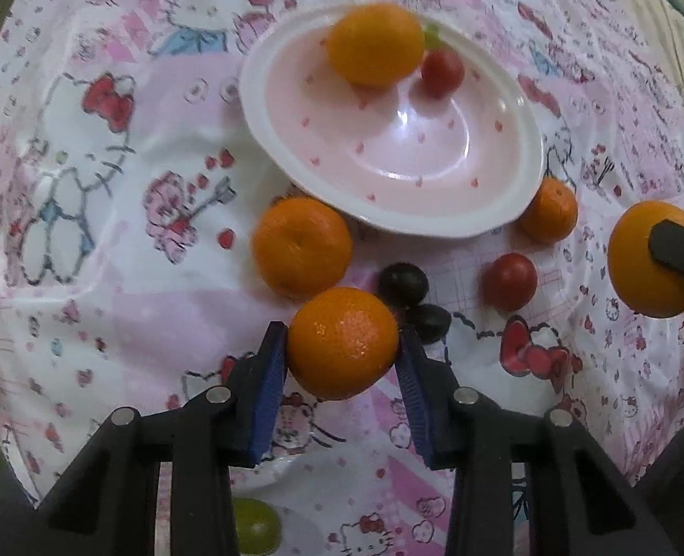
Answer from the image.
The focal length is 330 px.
What distance is there between the spot at pixel x=418, y=246 and the spot at pixel x=311, y=28 in mm?
Answer:
167
depth of the spot at pixel x=418, y=246 relative to the spot at pixel x=286, y=435, how much more
(Unit: mm)
Answer:
34
Camera distance of the spot at pixel x=257, y=302 in mm?
Answer:
150
How much distance lies between the spot at pixel x=286, y=435 and the spot at pixel x=288, y=335, point to point in mm?
Answer:
61
I'm trying to tell which is farther from the camera, the spot at pixel x=504, y=133 or the spot at pixel x=288, y=335.
Answer:
spot at pixel x=504, y=133
